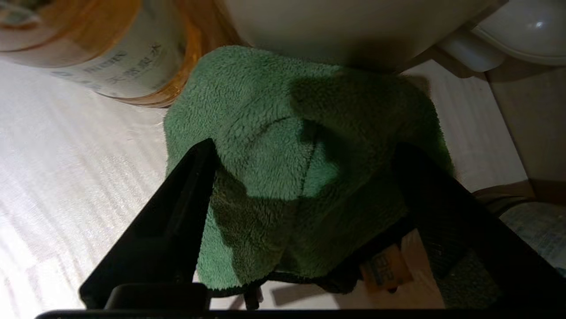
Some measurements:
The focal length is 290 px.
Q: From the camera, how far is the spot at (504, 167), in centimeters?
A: 19.4cm
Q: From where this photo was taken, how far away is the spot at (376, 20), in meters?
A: 0.092m
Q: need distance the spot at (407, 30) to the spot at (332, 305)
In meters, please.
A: 0.178m
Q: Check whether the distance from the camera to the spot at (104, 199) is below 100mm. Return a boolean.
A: false
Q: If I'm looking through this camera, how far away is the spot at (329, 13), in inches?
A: 3.5in
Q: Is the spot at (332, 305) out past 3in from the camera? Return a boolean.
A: true
